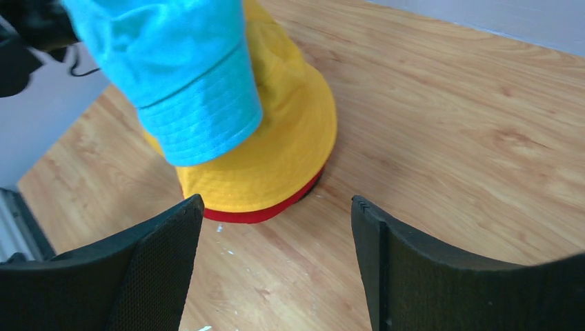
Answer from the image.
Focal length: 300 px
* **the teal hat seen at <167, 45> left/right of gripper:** Left.
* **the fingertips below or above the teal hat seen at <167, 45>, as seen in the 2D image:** Below.
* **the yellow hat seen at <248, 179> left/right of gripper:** Left.
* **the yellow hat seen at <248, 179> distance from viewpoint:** 29.4 centimeters.
